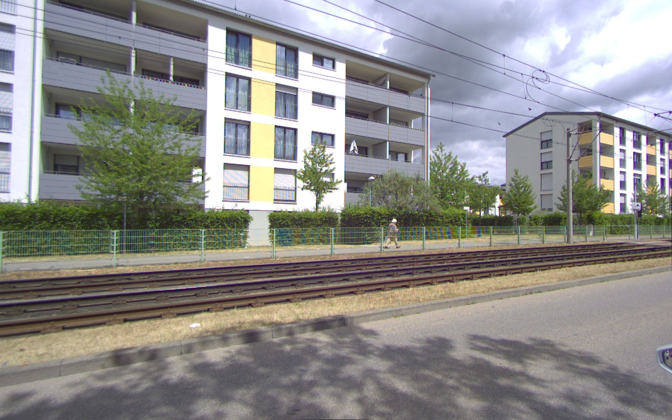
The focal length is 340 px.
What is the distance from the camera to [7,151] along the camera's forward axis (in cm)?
1634

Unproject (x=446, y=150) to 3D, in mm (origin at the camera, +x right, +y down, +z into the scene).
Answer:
(10887, -6011, 34732)

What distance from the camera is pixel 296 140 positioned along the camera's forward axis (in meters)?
23.7

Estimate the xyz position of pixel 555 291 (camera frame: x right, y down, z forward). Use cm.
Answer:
(420, 147, 667)

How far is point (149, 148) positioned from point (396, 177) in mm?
14713

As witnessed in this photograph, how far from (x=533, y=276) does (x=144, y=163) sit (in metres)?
15.4

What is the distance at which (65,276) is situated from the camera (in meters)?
8.63

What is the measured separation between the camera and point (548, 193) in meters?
46.1

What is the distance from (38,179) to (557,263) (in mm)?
23014

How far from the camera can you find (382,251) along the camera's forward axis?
1503cm

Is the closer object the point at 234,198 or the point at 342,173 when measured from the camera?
the point at 234,198

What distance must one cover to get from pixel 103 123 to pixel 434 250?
1525 cm

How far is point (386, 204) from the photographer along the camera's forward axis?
74.2 ft

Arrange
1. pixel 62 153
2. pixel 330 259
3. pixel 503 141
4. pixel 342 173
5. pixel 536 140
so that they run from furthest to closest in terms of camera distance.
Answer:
pixel 503 141 → pixel 536 140 → pixel 342 173 → pixel 62 153 → pixel 330 259

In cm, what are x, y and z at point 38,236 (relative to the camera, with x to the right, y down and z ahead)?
(-1177, 91, 1350)

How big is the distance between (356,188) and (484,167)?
10.3m

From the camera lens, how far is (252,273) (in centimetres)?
948

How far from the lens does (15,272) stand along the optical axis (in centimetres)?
917

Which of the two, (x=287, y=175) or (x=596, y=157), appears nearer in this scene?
(x=287, y=175)

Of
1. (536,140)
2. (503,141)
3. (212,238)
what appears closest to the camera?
(212,238)

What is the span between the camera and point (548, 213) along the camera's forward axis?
121ft

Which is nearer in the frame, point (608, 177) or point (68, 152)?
point (68, 152)

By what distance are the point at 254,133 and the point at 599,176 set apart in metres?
42.1
